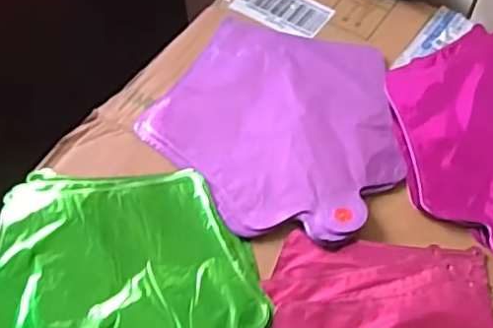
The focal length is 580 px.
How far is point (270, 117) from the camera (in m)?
0.537
